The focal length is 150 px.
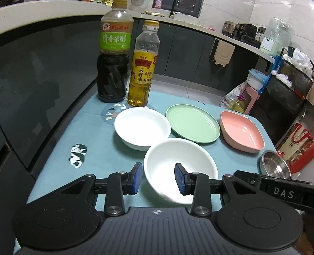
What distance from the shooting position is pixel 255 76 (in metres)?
1.027

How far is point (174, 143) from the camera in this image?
253 mm

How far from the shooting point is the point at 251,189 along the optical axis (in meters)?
0.069

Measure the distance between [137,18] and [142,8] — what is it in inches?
24.43

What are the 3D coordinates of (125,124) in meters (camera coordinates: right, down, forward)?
(-0.062, -0.006, 0.288)

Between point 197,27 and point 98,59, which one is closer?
point 98,59

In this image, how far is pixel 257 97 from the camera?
105.6 cm

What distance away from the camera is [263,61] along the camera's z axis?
51.29 inches

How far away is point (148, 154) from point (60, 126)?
0.384 m

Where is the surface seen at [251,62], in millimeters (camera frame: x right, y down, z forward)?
(1131, -798, 1403)

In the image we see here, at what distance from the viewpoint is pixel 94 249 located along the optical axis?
0.034 metres

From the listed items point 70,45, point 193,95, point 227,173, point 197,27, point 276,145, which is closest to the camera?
point 227,173

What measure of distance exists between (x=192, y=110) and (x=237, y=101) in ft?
3.204

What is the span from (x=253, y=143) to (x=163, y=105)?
0.284 metres

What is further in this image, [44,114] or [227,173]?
[44,114]

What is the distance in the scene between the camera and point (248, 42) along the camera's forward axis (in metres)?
1.096

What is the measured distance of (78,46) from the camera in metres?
0.414

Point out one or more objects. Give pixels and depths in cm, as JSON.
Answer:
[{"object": "larger white bowl", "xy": [161, 167], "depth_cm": 24.7}, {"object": "smaller white bowl", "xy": [142, 127], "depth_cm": 30.9}, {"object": "dark vinegar bottle", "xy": [113, 58], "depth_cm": 30.6}, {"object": "oil bottle", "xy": [142, 68], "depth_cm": 31.7}]
